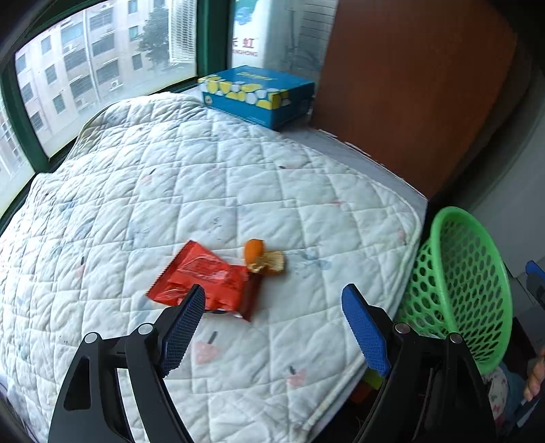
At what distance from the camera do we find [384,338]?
0.065m

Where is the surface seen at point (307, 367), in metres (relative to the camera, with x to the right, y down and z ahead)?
(0.034, 0.132, 0.172)

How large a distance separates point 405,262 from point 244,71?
1.740 ft

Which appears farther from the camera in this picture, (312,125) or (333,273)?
(312,125)

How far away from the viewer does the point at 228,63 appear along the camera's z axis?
22.06 inches

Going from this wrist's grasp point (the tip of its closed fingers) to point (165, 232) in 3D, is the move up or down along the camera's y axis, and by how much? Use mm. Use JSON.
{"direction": "up", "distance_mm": 33}

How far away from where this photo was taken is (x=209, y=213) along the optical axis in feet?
0.856

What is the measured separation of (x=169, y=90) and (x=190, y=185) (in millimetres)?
494

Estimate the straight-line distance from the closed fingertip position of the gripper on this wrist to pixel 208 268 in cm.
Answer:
9.2

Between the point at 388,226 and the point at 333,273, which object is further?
the point at 388,226

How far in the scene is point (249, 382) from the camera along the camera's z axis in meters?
0.161

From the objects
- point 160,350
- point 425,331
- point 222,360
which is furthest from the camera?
point 425,331

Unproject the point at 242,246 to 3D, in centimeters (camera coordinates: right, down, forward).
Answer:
(-3.5, 1.7, 24.1)

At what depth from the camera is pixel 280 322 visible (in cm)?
19.8

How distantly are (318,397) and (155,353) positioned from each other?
0.578ft

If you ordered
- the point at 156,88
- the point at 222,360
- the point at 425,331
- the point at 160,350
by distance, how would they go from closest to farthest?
the point at 160,350, the point at 222,360, the point at 425,331, the point at 156,88

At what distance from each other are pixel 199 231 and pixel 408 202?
0.345m

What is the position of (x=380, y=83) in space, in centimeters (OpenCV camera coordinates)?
(18.3, -24.9, 25.1)

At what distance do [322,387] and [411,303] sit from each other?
0.172 m

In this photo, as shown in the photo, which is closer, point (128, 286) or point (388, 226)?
point (128, 286)

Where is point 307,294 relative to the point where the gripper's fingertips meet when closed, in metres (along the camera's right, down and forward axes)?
(0.038, 0.032, 0.084)

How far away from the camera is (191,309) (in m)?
0.092

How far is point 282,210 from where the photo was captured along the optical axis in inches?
10.73

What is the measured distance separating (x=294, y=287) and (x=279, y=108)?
0.319 metres

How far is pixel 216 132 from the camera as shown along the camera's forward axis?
0.361m

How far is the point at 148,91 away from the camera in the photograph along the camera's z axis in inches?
18.20

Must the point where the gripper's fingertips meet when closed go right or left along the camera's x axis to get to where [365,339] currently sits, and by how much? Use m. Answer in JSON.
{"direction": "right", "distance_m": 0.042}
